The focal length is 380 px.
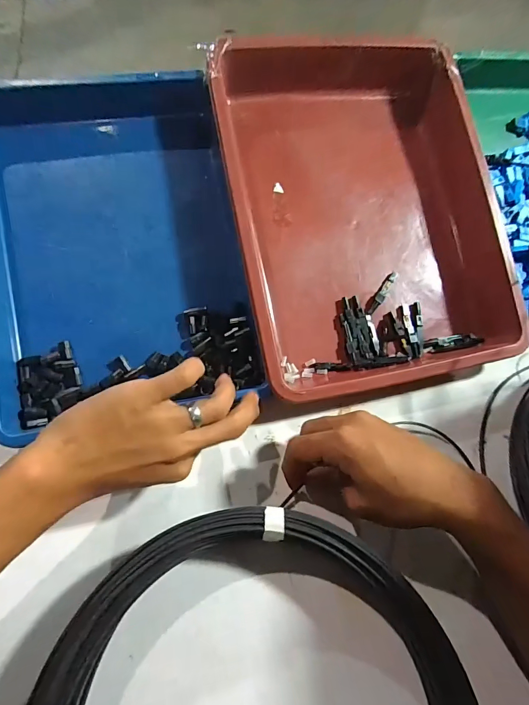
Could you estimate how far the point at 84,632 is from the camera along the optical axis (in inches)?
8.89

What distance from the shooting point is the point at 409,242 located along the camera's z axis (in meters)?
0.423

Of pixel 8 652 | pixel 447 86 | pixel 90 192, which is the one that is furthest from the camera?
pixel 447 86

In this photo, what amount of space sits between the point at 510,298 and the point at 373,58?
292mm

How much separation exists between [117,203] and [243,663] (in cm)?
40.2

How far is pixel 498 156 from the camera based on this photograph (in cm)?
45.9

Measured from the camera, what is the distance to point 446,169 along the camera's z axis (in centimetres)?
42.5

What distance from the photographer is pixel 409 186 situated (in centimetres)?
43.0

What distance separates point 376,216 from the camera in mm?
418

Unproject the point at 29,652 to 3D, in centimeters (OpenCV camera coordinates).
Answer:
(-16.2, 20.6, 25.4)

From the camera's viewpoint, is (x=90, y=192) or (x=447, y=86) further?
(x=447, y=86)

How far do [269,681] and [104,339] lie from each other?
299mm

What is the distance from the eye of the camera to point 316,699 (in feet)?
0.822

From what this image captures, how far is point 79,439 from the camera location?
23.5cm

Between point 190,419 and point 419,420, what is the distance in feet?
0.744

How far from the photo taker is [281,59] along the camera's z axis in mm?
400

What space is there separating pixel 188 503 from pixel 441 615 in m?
0.212

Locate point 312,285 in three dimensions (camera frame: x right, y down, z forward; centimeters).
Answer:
(5.0, -6.9, 39.7)

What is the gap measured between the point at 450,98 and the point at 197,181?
28.3 centimetres

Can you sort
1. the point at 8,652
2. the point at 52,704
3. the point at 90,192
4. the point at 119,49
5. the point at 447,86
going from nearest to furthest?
the point at 52,704
the point at 8,652
the point at 90,192
the point at 447,86
the point at 119,49

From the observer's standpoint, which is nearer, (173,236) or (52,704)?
(52,704)

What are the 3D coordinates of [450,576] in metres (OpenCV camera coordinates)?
(0.145, 0.175, 0.293)
